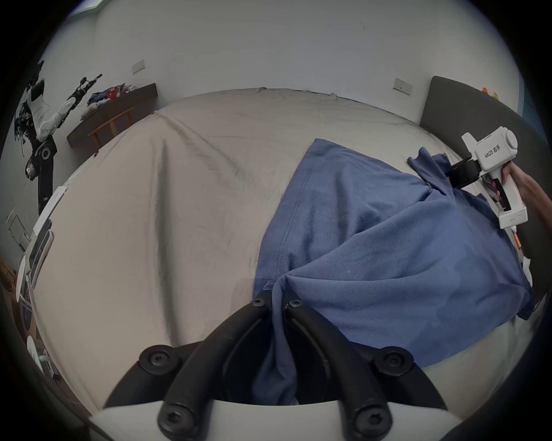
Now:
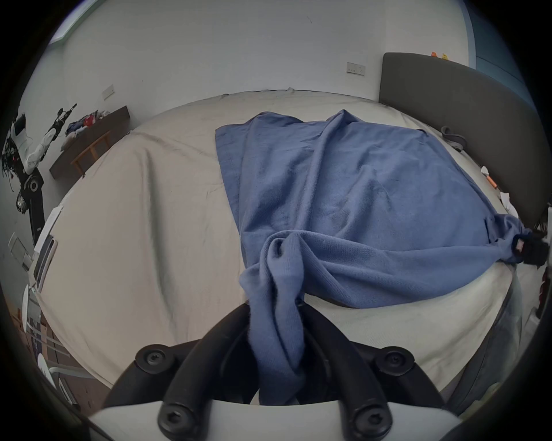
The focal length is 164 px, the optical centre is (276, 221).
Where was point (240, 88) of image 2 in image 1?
[279, 84]
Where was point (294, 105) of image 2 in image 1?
[344, 117]
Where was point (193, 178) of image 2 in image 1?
[222, 217]
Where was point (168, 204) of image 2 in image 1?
[181, 257]
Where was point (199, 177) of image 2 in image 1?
[231, 218]
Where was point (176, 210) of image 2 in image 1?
[194, 275]
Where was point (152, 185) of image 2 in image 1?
[161, 209]
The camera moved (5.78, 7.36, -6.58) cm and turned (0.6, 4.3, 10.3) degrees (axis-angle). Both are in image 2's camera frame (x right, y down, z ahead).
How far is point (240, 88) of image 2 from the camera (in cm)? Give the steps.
Same point in image 1: (279, 84)
Lens distortion: too large to triangulate
Estimated depth ~ 96.6 cm
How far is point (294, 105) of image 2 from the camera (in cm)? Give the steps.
Same point in image 1: (344, 117)
Lens distortion: too large to triangulate
Estimated depth ~ 53.2 cm
